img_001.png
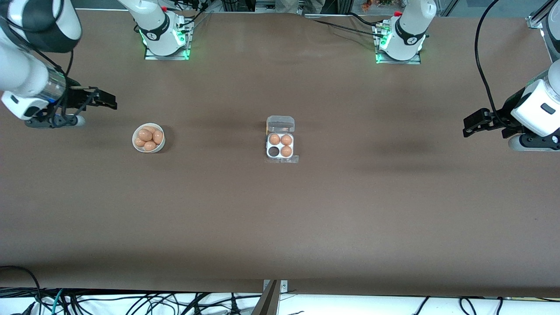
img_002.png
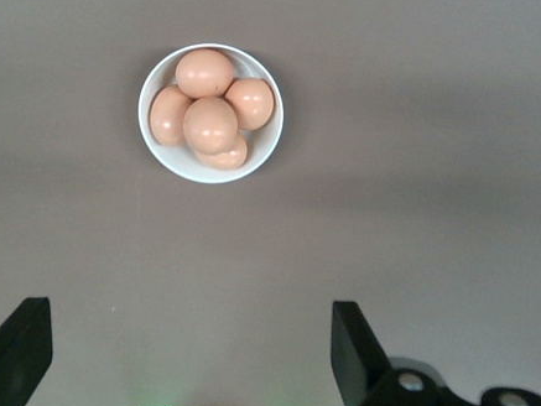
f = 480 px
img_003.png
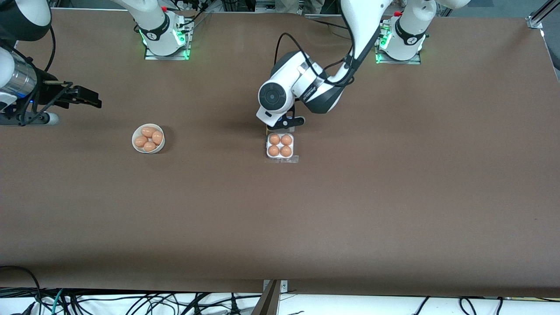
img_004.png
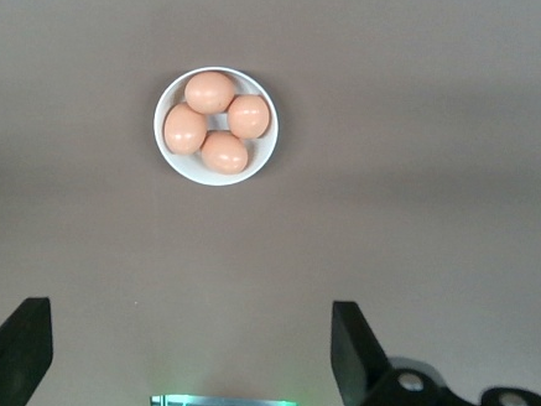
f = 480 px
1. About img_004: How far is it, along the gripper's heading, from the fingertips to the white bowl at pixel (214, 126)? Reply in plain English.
About 13 in.
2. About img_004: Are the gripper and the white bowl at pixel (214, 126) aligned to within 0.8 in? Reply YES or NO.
NO.
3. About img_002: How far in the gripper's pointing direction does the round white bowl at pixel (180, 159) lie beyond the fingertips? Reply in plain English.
It's 10 in.
